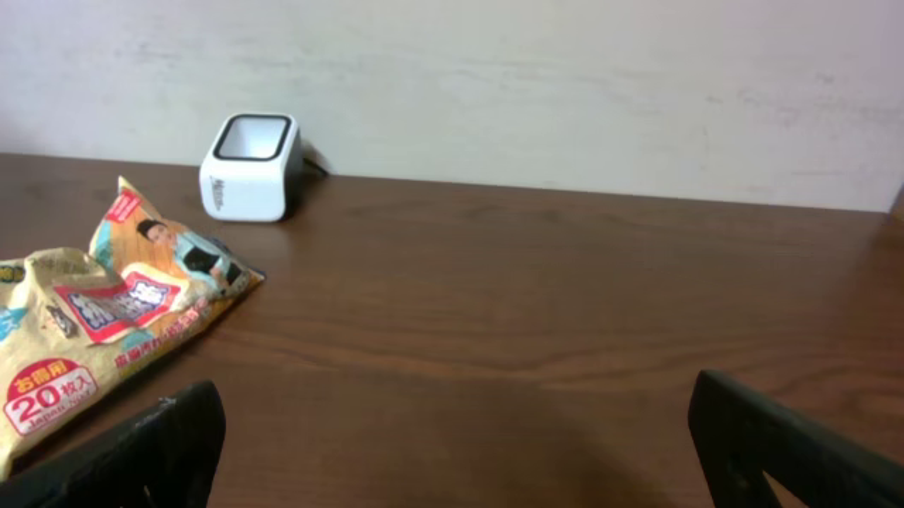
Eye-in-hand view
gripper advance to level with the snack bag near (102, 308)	7.2 in
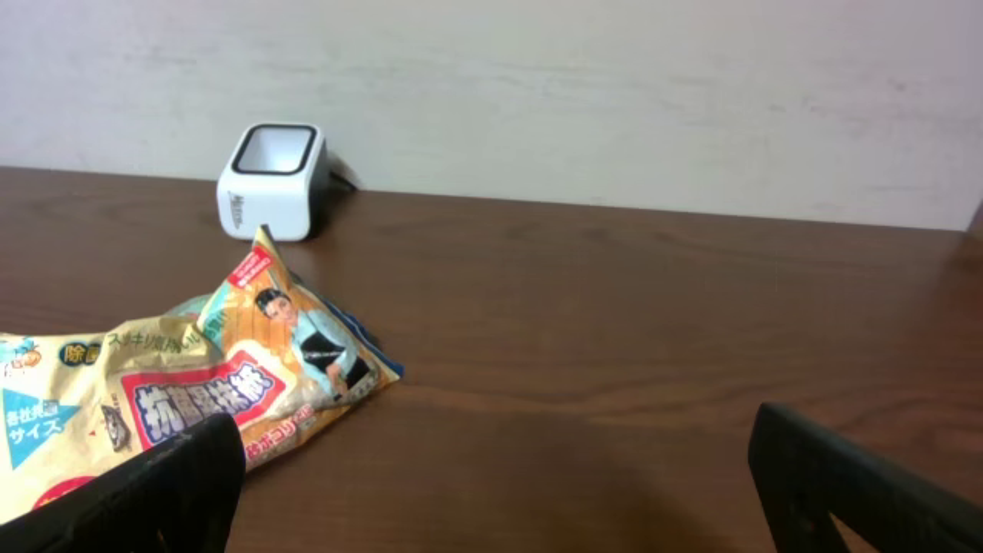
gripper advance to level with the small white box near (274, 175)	15.4 in
